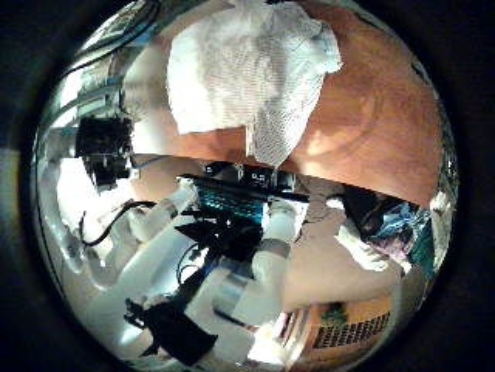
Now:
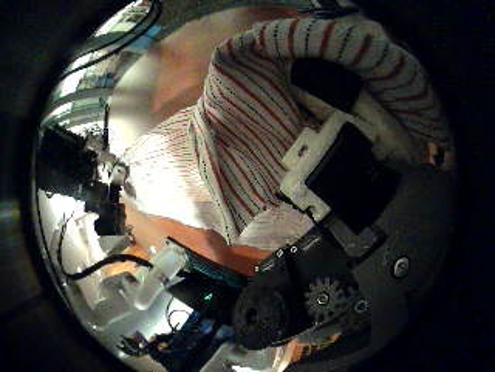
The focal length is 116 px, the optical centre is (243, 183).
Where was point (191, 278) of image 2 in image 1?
[201, 219]
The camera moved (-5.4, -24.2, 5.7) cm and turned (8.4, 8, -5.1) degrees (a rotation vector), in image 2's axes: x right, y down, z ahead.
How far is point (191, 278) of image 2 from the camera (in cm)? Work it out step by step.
Same point in image 1: (201, 219)
Lens distortion: too large to triangulate
Depth by eye ≈ 46.9 cm
